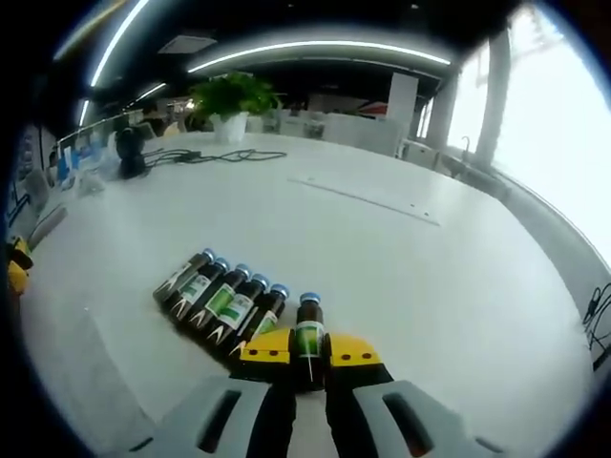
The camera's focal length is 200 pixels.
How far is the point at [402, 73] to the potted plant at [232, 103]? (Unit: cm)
513.4
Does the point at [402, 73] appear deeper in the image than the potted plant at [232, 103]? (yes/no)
yes
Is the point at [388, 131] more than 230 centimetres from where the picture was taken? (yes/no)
no
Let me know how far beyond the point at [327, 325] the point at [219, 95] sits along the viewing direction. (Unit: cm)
40.4
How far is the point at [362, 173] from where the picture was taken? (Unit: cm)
49.2
